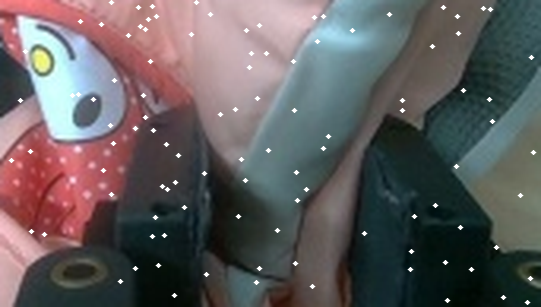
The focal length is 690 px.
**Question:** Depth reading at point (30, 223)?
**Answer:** Point (30, 223) has a depth from the camera of 90 mm.

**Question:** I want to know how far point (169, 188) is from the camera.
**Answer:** The scene depth at point (169, 188) is 76 mm.

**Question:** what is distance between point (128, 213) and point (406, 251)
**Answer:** The vector from point (128, 213) to point (406, 251) has a length of 30 mm.

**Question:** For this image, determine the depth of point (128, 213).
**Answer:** In camera coordinates, point (128, 213) has a depth of 72 mm.

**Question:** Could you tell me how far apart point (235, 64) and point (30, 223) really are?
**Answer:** The 3D distance between point (235, 64) and point (30, 223) comes to 35 mm.

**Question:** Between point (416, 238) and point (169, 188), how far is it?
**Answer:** The segment joining point (169, 188) and point (416, 238) has a length of 27 mm.

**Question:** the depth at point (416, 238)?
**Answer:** Measured from the camera, point (416, 238) is 76 mm away.

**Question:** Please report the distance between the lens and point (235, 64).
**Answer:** Relative to the camera, point (235, 64) sits at a depth of 86 mm.

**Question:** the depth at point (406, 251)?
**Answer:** By my estimate, point (406, 251) is 76 mm from the camera.

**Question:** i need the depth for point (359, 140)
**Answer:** The camera's distance to point (359, 140) comes out to 93 mm.

